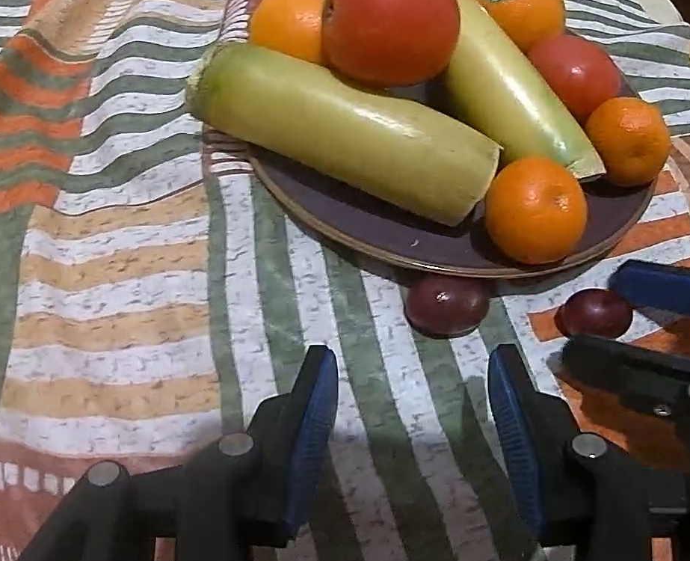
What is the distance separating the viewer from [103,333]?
144mm

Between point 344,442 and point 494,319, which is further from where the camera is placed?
point 494,319

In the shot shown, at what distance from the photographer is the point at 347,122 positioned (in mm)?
142

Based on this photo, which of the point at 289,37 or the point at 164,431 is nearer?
the point at 164,431

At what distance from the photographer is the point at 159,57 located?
200mm

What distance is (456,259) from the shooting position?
0.485 feet

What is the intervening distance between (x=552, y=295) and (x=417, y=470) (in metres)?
0.083

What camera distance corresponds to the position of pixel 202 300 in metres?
0.150

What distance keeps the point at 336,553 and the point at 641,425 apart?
0.108 meters

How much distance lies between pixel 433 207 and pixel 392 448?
0.253 feet

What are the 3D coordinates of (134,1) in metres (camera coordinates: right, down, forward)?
(-0.134, -0.160, 0.218)

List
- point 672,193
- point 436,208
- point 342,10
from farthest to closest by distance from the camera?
point 672,193 → point 436,208 → point 342,10

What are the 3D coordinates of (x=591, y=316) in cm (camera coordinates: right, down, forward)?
(8.4, 1.4, 14.1)

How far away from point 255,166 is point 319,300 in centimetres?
5.7

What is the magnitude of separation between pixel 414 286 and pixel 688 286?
0.325 feet

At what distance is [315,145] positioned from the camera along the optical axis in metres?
0.148

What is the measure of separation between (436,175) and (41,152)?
18.2cm

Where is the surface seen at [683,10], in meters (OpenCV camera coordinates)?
(1.463, -1.185, 1.354)

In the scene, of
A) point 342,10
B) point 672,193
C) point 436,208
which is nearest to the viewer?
point 342,10

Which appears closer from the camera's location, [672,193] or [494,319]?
[494,319]

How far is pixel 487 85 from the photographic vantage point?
0.499 ft

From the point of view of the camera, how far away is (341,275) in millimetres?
157

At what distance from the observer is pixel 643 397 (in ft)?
0.345
